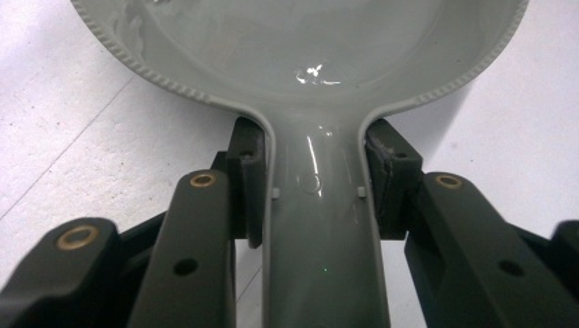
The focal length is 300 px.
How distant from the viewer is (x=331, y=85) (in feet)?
0.394

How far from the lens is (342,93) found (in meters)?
0.117

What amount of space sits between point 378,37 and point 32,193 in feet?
0.503

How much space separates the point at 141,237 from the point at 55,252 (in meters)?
0.017

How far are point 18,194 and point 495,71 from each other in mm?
210

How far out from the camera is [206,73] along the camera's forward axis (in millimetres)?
118

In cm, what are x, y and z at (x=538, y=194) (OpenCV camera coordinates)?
(10.9, 1.3, 12.9)

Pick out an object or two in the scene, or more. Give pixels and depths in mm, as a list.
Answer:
- glossy grey pan (301,41): 125 mm

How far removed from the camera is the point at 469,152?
12.9 cm

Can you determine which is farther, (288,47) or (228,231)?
(288,47)

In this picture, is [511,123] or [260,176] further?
[511,123]

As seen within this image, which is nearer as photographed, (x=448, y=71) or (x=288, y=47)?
(x=448, y=71)

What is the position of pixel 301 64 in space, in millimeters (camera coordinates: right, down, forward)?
(5, -41, 122)

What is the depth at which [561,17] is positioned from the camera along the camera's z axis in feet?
0.482

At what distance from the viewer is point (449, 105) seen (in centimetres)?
13.3

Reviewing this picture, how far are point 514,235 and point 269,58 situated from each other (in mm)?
101

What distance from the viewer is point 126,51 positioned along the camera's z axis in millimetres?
94

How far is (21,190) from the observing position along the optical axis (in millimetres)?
114
